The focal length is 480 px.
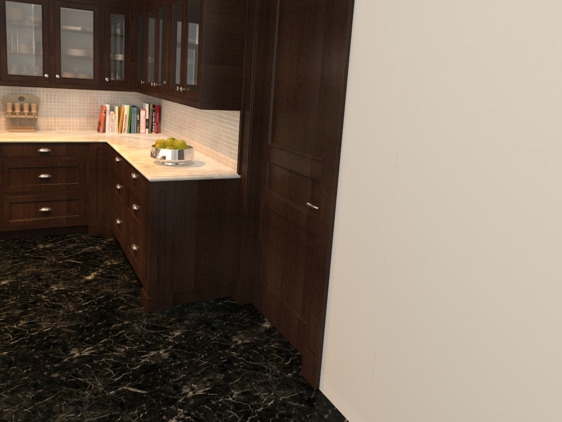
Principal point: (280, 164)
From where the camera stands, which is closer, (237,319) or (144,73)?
(237,319)

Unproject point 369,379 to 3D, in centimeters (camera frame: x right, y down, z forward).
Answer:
(39, 95, 215)

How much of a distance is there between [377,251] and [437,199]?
1.40 feet

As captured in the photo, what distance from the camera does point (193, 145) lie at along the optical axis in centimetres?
422

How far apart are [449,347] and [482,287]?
0.29m

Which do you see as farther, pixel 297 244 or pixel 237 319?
pixel 237 319

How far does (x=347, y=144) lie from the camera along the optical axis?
2.25 metres

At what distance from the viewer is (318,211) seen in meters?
2.47

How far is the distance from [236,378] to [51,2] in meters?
3.63

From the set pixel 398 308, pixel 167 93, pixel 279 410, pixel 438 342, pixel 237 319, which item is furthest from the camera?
pixel 167 93

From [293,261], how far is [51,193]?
8.57 feet

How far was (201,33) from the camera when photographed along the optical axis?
10.1 ft

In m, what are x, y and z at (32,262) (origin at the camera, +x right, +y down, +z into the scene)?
(-1.97, 0.77, 3.84)

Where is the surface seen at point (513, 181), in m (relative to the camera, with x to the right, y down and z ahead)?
(0.72, 0.05, 1.50)

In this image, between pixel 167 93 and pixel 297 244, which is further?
pixel 167 93

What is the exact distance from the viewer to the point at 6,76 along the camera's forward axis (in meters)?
4.29

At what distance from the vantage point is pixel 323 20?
2.57 metres

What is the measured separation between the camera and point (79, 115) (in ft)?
16.1

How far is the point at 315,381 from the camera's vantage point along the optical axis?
2504mm

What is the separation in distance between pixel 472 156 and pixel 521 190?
0.69 feet

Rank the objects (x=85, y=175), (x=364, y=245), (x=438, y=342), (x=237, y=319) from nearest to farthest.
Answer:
(x=438, y=342) → (x=364, y=245) → (x=237, y=319) → (x=85, y=175)

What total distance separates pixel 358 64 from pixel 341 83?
0.40 ft

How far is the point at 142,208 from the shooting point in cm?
330
